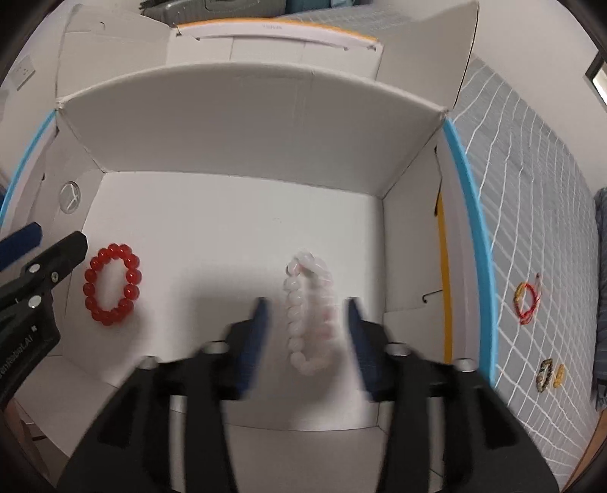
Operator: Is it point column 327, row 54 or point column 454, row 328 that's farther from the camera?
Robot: Point column 327, row 54.
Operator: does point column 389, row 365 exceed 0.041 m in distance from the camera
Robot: Yes.
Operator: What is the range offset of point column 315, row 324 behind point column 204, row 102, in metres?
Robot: 0.049 m.
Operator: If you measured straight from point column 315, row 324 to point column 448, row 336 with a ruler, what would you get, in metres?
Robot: 0.105 m.
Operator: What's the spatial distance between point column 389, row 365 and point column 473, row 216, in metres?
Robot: 0.086 m.
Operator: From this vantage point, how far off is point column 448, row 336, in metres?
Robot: 0.105 m.
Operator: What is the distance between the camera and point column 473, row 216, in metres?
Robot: 0.100 m.
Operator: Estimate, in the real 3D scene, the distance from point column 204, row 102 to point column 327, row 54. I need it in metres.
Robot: 0.252 m.
